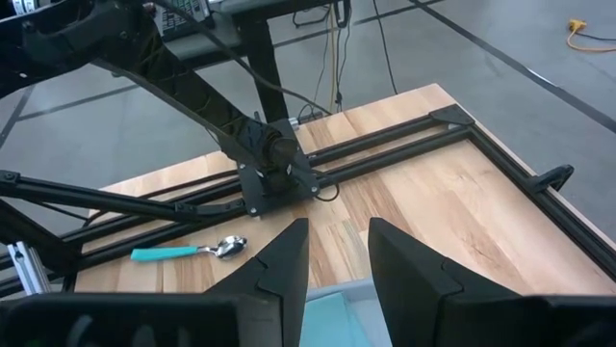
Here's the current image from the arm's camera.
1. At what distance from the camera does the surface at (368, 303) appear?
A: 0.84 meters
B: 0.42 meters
B
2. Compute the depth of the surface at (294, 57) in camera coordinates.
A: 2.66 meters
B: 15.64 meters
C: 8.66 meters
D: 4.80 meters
A
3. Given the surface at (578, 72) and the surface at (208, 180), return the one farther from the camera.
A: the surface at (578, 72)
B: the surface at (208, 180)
A
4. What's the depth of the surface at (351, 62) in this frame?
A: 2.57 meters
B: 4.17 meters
A
